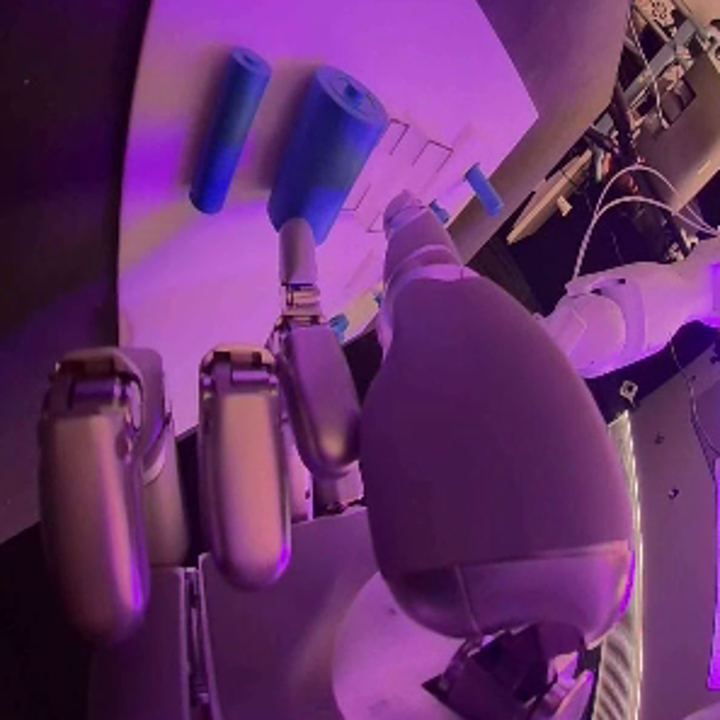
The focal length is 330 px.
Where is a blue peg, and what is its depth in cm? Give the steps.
Location: (231, 127)
Edge pixels: (200, 208), (254, 53)
Size in pixels = sqrt((254 - 200)^2 + (208 - 53)^2) = 164 px
Real size ≈ 4.8 cm
Distance = focal length * real size / size in pixels = 330 * 4.8 / 164 = 9.7 cm
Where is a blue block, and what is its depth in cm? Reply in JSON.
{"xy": [326, 149], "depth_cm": 11.1}
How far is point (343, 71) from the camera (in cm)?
12.2
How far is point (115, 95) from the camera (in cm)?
7.2
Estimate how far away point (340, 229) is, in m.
0.22
